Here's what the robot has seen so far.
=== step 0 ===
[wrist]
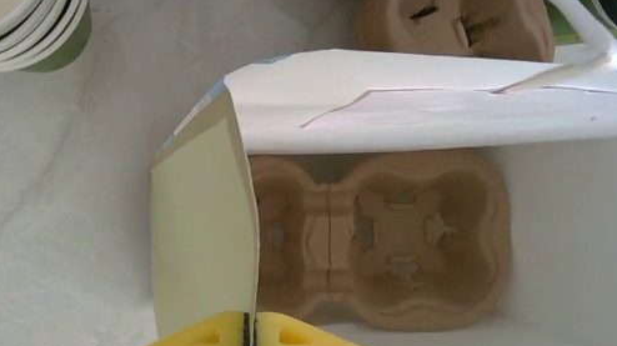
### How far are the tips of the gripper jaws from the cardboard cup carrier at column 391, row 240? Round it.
27 centimeters

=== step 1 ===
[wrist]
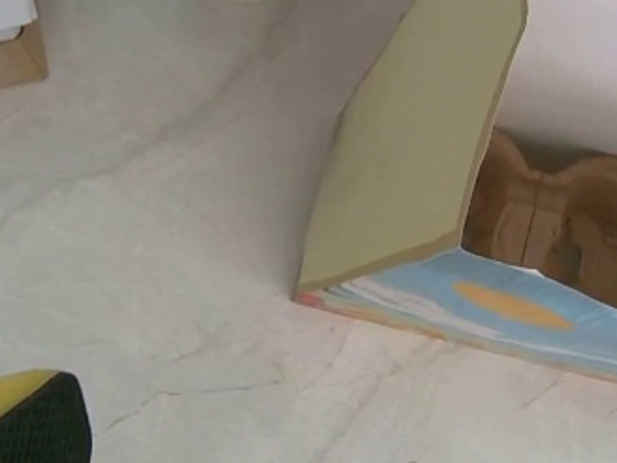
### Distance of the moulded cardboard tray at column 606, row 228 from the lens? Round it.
41 centimeters

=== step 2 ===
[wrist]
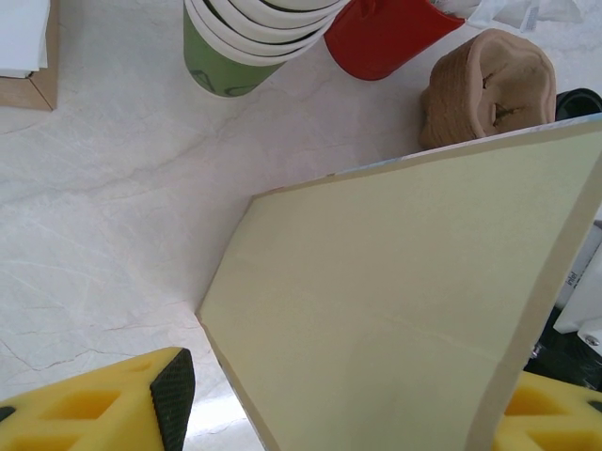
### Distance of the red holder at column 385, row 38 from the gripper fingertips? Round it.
28 centimeters

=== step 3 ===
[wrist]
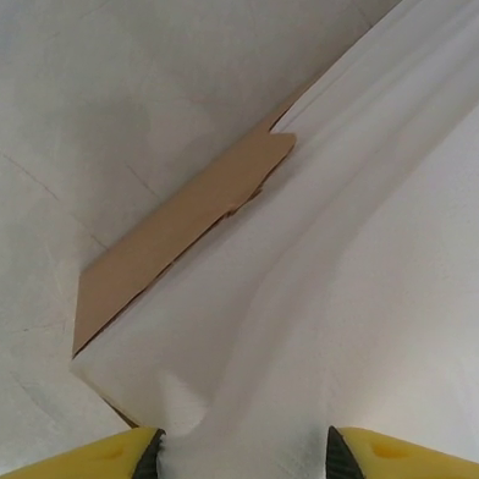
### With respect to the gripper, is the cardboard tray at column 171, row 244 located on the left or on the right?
left

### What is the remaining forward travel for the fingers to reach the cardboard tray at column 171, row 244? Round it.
2 centimeters

